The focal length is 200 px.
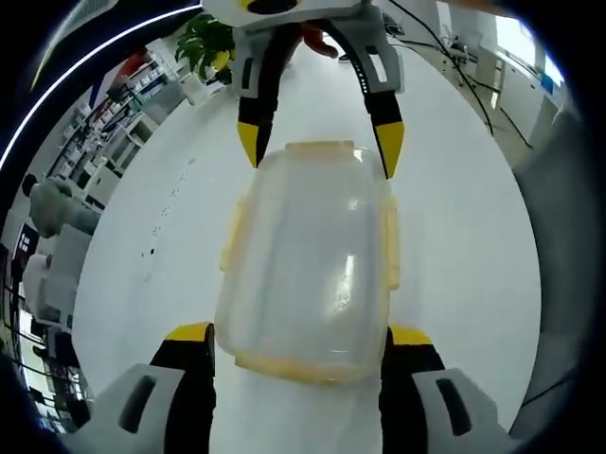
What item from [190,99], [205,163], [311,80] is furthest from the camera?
[190,99]

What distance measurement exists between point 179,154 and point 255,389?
521mm

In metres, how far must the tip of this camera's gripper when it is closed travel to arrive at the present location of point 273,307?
0.037

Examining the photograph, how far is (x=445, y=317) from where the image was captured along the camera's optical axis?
0.453 ft

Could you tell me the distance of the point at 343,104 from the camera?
1.035ft

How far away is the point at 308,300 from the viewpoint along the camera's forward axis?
15.2cm

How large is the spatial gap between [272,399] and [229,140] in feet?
1.408

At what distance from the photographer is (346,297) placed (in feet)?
0.477

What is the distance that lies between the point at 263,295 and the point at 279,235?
55 mm

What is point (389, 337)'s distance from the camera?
3.55 inches

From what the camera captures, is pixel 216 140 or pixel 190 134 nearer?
pixel 216 140

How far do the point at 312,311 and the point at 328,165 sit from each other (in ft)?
0.435

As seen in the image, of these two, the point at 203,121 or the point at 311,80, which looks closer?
the point at 311,80

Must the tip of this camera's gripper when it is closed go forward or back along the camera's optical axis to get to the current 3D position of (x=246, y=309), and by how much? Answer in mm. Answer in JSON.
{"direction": "forward", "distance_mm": 32}

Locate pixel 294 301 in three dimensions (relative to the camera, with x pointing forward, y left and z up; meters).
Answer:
(0.154, 0.004, -0.053)

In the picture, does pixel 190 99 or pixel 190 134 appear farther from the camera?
pixel 190 99

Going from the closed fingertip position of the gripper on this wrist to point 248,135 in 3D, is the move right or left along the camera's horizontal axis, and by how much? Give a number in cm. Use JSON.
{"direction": "left", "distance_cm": 3.9}

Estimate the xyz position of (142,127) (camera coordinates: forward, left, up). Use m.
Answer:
(1.822, 2.166, 1.488)

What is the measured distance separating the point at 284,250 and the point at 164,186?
0.371 meters

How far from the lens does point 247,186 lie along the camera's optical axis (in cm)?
27.7

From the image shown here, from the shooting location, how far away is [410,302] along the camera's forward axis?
0.156 meters

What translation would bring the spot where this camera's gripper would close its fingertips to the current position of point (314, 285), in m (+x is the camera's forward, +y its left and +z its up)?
(0.032, -0.015, 0.010)

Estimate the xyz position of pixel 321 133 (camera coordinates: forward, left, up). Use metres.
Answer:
(0.288, -0.035, 0.160)

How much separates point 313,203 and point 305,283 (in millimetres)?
73

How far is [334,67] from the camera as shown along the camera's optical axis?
430mm

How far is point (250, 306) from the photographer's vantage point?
158 mm

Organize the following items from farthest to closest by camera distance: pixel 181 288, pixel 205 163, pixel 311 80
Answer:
pixel 311 80
pixel 205 163
pixel 181 288
